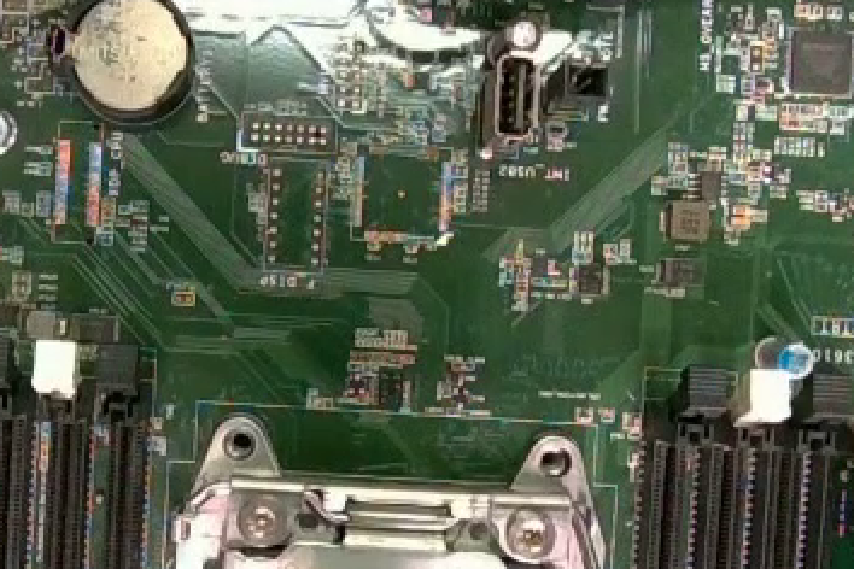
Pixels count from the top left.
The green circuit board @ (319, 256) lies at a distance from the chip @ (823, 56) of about four inches.
